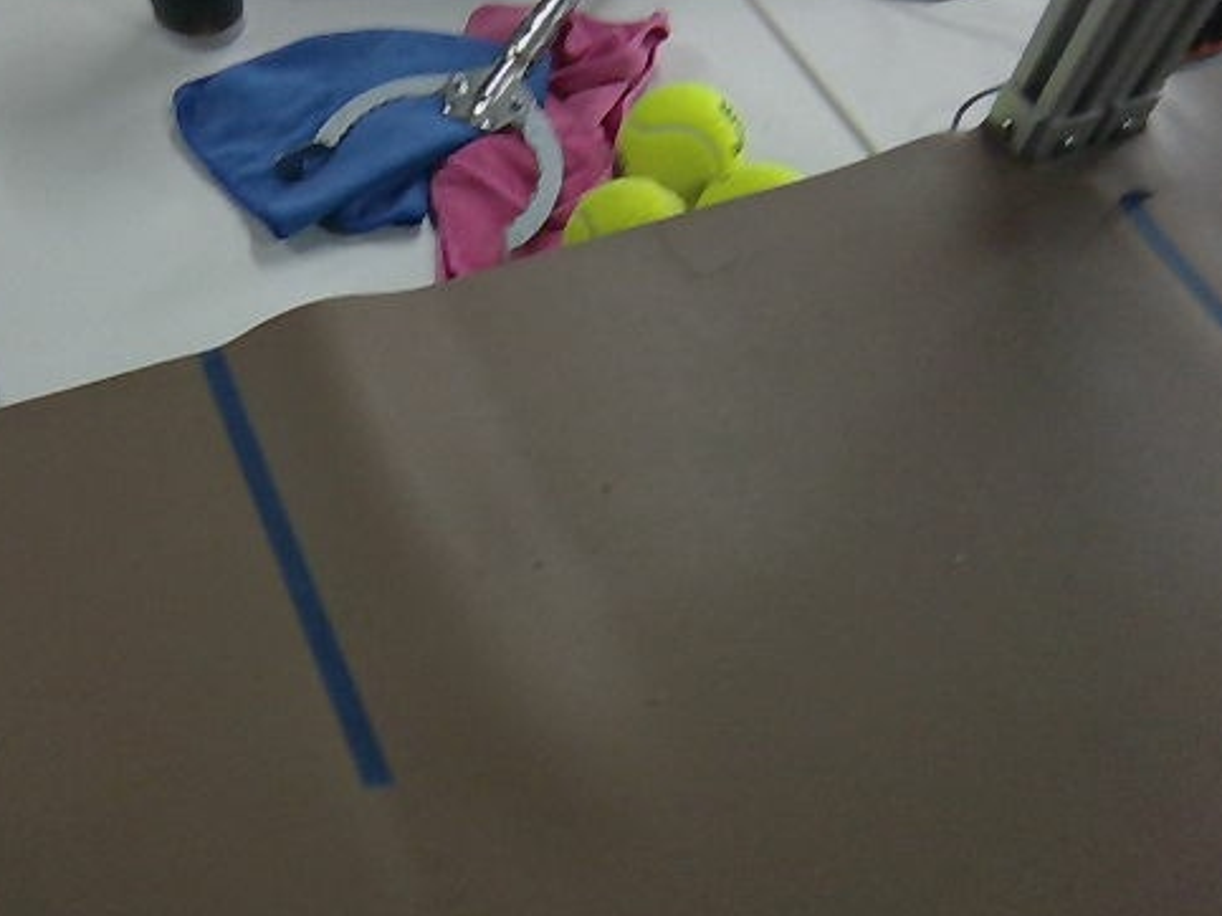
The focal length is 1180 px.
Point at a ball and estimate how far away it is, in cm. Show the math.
Location: (684, 130)
Endpoints: (630, 113), (734, 160)
Apparent span = sqrt((734 - 630)^2 + (160 - 113)^2) = 114 px
Real span: about 7.1 cm
Depth = focal length * real span / apparent span = 1180 * 7.1 / 114 = 73.5 cm
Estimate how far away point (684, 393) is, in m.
0.489
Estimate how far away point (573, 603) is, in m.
0.436
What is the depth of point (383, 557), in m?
0.445
